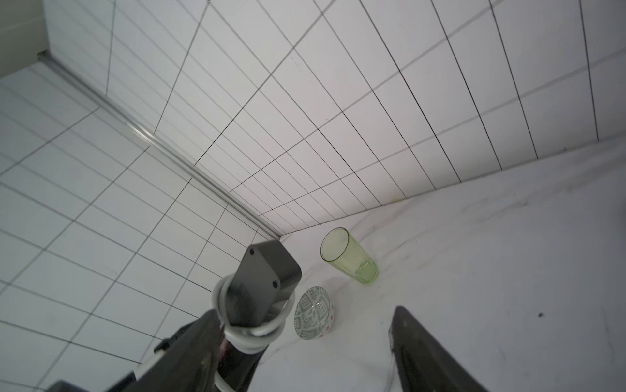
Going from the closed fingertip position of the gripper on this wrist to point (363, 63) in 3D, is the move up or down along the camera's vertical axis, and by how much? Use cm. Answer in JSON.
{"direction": "up", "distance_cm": 28.6}

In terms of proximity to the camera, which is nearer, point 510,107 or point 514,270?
point 514,270

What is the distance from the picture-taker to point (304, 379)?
20.28 inches

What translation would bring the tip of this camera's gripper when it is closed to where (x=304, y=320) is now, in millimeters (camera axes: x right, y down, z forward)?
(-3, 255, 482)

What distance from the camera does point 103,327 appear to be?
57.0cm

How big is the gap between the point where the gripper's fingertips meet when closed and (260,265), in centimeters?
10.3

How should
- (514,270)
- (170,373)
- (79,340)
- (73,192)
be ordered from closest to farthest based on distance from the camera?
(170,373), (514,270), (79,340), (73,192)

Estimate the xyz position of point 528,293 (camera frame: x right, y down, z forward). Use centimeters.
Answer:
(34.9, 14.2, 34.0)

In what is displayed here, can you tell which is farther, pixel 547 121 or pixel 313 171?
pixel 313 171

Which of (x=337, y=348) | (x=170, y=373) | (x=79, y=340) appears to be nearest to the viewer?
(x=170, y=373)

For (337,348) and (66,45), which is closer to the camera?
(337,348)

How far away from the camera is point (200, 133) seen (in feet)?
2.257

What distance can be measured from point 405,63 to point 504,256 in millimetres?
368

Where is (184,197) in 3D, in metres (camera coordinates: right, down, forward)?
(-0.439, 0.007, 0.795)

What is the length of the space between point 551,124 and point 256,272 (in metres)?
0.554

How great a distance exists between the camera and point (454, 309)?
395 millimetres

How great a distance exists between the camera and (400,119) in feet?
1.543

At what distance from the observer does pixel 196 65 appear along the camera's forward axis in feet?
1.723

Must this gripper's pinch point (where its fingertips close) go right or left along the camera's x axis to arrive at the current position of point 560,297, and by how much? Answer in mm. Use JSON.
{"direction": "right", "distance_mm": 369}

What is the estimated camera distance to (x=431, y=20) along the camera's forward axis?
34.5cm

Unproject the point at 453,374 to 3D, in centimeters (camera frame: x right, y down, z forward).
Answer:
(4.1, 4.6, 6.1)

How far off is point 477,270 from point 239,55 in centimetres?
62.6

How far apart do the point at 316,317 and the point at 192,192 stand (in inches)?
23.59

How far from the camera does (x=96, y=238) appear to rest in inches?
23.90

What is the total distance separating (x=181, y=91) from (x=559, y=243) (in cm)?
85.1

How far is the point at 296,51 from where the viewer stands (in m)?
0.438

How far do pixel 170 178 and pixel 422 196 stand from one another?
0.822 metres
